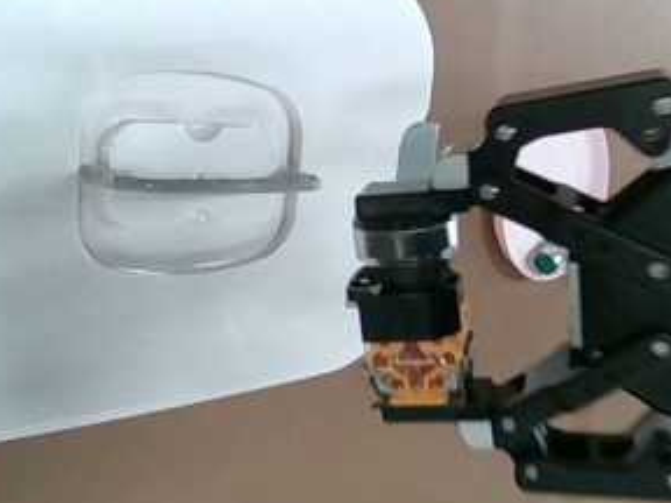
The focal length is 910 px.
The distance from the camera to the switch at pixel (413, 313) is 305 millimetres.
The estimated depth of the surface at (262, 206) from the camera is 480 millimetres.
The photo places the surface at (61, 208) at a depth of 404 millimetres.
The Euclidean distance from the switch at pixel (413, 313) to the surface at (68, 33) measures 197 millimetres.
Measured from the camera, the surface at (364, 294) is 309 millimetres away.
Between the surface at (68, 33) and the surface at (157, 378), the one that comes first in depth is the surface at (68, 33).
